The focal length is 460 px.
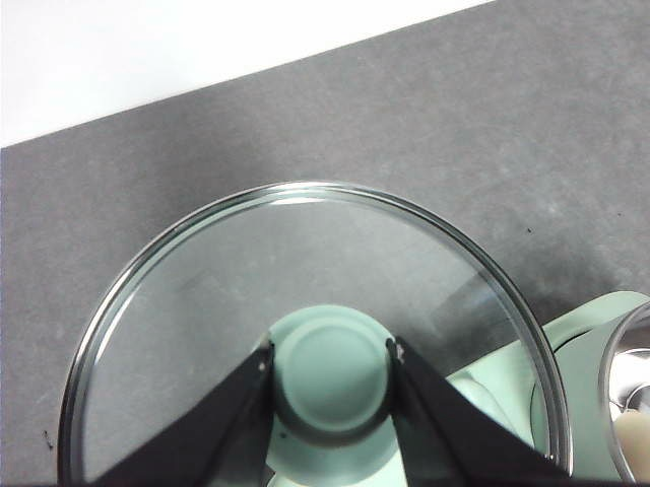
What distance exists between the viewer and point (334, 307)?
4.49 inches

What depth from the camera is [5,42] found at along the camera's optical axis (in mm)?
343

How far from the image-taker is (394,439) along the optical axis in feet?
0.356

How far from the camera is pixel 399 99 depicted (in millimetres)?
514

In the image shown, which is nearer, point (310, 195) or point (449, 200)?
point (310, 195)

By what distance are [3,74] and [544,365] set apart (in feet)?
1.409

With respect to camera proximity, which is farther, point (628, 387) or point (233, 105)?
point (233, 105)

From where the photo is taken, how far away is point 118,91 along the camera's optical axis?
1.464ft

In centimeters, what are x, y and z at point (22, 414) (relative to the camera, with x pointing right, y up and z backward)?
(-23.7, -13.1, -35.4)

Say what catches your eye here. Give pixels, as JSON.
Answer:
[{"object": "glass lid", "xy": [306, 305]}]

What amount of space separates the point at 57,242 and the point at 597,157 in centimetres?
54.8

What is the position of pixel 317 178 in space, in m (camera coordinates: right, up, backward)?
(-0.015, 0.067, -0.467)

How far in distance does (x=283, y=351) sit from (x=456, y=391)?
0.038 metres

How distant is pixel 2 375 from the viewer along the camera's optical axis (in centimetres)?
36.3

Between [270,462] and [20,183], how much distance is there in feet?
1.452

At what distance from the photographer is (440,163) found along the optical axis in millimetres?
483

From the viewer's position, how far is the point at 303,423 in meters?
0.098

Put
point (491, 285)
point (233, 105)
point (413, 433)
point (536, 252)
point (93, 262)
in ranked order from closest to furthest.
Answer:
1. point (413, 433)
2. point (491, 285)
3. point (93, 262)
4. point (536, 252)
5. point (233, 105)
